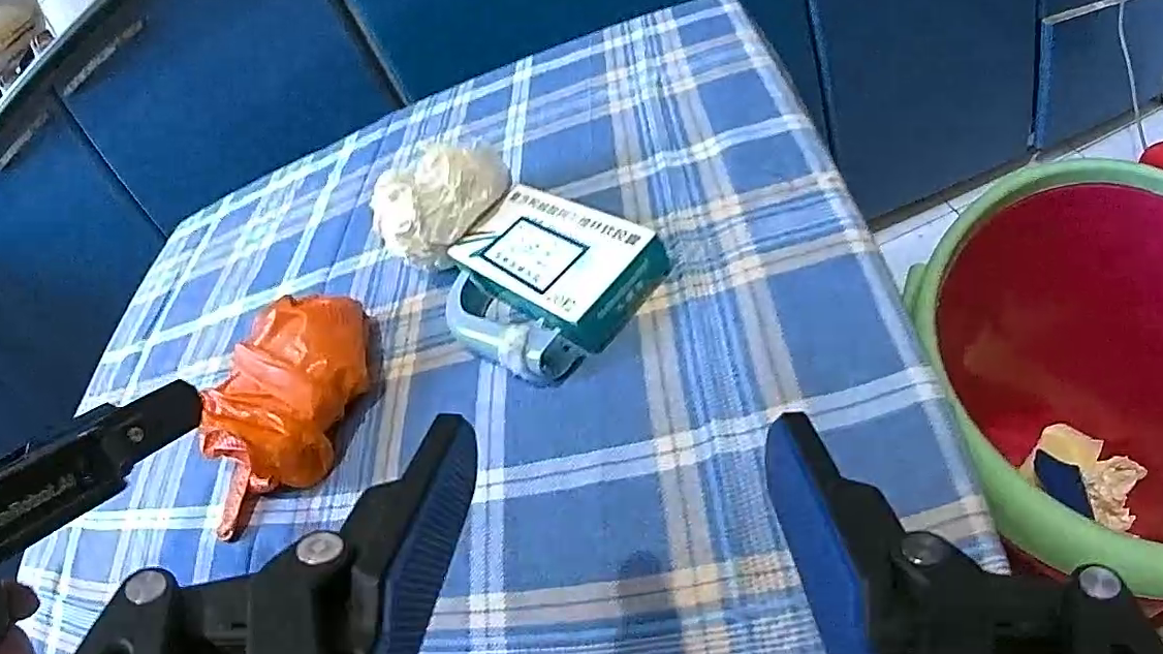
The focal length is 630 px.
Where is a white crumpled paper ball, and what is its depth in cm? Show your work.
Pixel: (439, 192)
Edges: (390, 252), (475, 143)
Apparent size = √((475 - 390)² + (252 - 143)²) = 138 px
Real size ≈ 6.3 cm
Depth = focal length · real size / apparent size = 630 · 6.3 / 138 = 28.8 cm
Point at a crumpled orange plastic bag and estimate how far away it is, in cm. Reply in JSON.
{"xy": [296, 385], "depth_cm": 23.2}
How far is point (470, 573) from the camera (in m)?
0.19
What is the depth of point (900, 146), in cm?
82.2
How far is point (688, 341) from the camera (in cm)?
22.5
